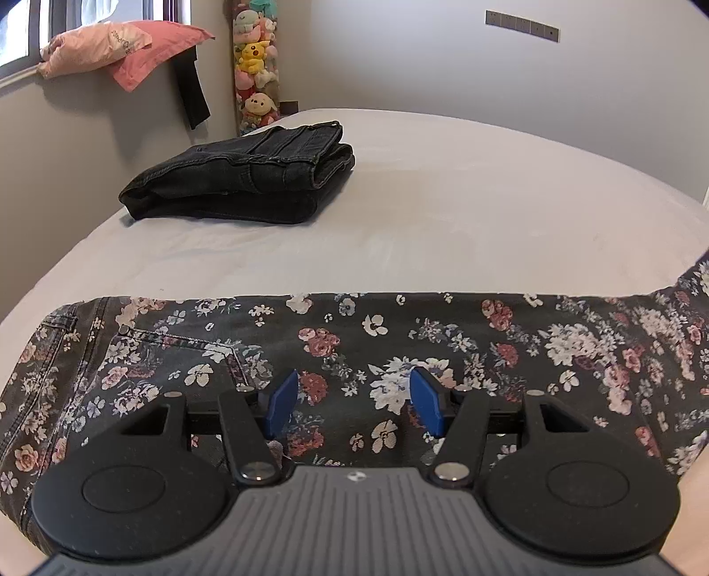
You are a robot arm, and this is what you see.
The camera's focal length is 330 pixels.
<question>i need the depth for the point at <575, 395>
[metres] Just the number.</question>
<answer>0.19</answer>
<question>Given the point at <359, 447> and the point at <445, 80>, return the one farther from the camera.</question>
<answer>point at <445, 80></answer>
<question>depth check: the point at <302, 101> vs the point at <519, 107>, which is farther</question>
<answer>point at <302, 101></answer>
